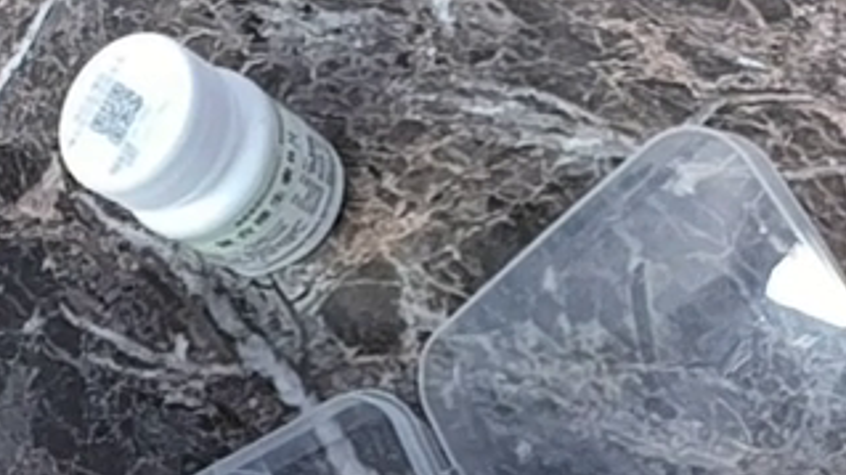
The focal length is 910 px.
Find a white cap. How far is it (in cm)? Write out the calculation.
Pixel: (147, 136)
Edge pixels: (113, 197), (187, 50)
Size in pixels = √((187 − 113)² + (197 − 50)²) = 165 px
Physical size ≈ 2.4 cm
Depth = focal length × physical size / size in pixels = 910 × 2.4 / 165 = 13.2 cm
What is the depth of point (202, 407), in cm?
16.7
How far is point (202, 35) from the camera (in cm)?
18.8
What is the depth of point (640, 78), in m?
0.159
